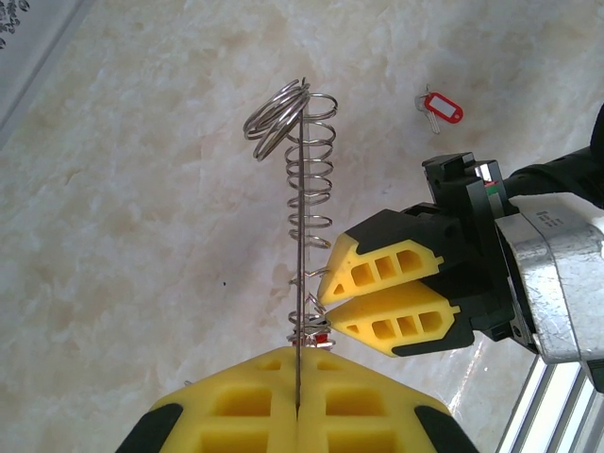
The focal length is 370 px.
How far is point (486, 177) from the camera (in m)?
0.17
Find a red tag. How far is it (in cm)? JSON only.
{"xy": [435, 103], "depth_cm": 44.2}
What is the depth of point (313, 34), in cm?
48.1
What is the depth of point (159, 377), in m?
0.42
